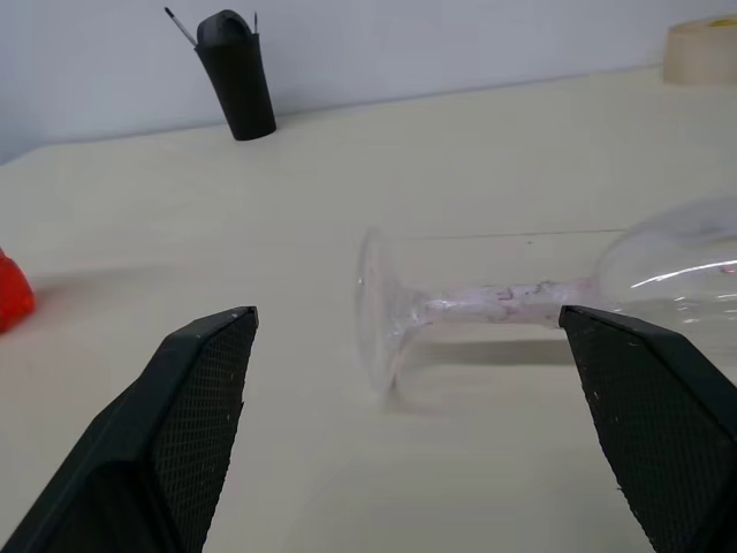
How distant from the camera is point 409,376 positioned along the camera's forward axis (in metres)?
0.20

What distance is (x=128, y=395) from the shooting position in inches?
2.51

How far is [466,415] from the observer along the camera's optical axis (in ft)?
0.58

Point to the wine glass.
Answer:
(542, 303)

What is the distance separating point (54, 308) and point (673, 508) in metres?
0.36

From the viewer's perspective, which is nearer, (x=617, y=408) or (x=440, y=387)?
(x=617, y=408)

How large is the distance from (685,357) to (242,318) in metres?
0.08

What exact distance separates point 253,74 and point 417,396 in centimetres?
49.7

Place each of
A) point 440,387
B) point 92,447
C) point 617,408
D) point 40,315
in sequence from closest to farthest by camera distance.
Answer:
point 92,447
point 617,408
point 440,387
point 40,315

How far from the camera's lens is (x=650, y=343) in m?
0.07

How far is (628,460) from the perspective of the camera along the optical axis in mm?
77

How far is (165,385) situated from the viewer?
2.55 inches

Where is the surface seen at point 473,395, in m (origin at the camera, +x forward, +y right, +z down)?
(0.184, 0.046, 0.049)

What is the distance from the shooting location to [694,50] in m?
0.44

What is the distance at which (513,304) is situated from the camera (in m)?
0.20

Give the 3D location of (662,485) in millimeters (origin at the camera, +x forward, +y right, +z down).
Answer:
(69, 46, 32)

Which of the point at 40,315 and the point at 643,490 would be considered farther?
the point at 40,315

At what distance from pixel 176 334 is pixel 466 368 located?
143 millimetres
